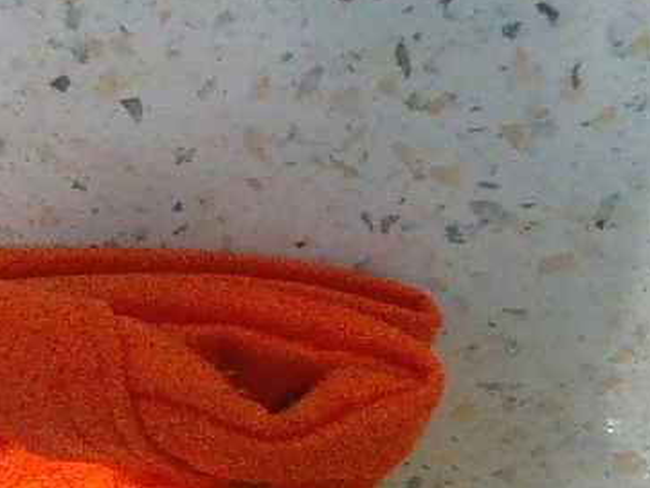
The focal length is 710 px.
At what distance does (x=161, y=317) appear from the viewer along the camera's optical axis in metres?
0.079

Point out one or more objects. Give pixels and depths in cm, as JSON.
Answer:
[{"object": "t-shirt", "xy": [72, 377], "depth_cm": 7.4}]

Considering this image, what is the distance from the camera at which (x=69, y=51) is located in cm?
7.5

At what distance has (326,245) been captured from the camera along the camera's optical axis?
8.0 centimetres

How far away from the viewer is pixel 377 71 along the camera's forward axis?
7.2 centimetres

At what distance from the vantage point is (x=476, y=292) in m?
0.080

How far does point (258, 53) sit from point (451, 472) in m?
0.057

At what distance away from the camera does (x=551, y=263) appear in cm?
7.8

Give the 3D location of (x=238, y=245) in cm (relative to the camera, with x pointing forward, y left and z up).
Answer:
(8.2, 1.0, 0.0)

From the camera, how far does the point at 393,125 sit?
0.074 m

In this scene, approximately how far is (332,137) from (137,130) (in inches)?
0.85

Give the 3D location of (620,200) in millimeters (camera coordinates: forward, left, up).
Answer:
(75, -31, 4)

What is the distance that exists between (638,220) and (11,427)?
0.071m

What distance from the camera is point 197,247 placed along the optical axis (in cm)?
8.2
